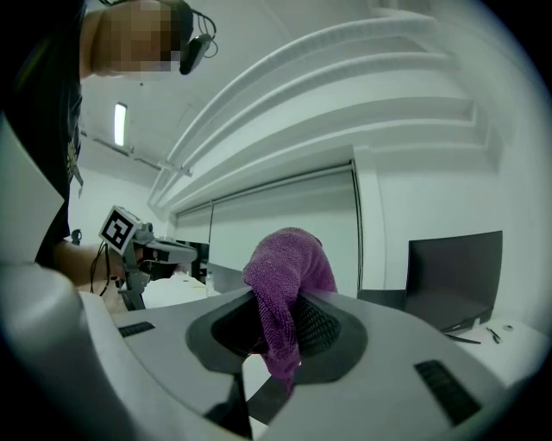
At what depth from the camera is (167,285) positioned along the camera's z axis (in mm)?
932

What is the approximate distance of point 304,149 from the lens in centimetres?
83.7

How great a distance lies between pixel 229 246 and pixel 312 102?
153.8cm

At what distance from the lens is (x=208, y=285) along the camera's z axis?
0.882 m

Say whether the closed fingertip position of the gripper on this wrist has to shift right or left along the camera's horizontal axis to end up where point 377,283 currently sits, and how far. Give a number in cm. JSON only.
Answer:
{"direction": "right", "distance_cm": 47.0}

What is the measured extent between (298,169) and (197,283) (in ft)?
4.738

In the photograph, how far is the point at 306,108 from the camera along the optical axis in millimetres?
758

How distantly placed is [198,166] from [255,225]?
1.216m

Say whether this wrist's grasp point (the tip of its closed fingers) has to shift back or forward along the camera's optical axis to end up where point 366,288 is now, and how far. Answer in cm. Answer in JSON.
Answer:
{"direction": "forward", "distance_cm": 40.9}

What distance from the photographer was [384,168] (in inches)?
22.46

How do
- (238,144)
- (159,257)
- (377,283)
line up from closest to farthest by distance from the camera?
(159,257), (377,283), (238,144)

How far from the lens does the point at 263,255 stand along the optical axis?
97mm

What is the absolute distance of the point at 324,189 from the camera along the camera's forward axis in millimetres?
936

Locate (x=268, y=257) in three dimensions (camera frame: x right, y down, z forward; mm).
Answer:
(-8, 29, 96)

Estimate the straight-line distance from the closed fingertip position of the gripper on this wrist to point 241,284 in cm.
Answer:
89.1

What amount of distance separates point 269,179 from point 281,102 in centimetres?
64.4

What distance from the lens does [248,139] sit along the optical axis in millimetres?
1038

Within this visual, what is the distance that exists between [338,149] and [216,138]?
0.918 m

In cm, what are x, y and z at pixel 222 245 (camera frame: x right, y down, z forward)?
(-67.4, 30.3, 146.7)

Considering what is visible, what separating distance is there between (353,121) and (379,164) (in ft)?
1.188

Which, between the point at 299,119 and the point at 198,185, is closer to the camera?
the point at 299,119

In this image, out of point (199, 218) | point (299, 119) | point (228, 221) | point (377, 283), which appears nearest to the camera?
point (377, 283)

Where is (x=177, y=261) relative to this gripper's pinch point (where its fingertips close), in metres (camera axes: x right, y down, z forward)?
(-0.195, 0.030, 0.108)

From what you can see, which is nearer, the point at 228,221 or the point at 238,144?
the point at 238,144

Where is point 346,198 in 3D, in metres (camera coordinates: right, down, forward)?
(0.470, -0.148, 0.843)

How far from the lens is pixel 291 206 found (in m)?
1.066

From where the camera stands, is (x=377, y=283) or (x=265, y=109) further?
(x=265, y=109)
